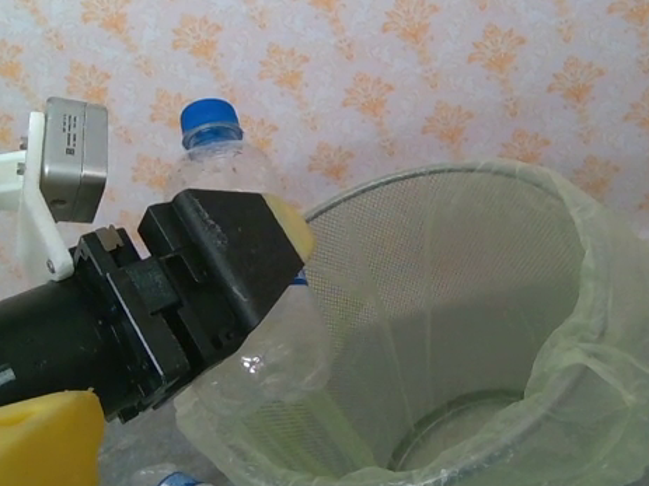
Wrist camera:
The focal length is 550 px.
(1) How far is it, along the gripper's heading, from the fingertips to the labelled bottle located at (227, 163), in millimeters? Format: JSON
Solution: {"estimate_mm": 186}
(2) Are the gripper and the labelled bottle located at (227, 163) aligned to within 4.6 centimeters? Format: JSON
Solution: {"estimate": false}
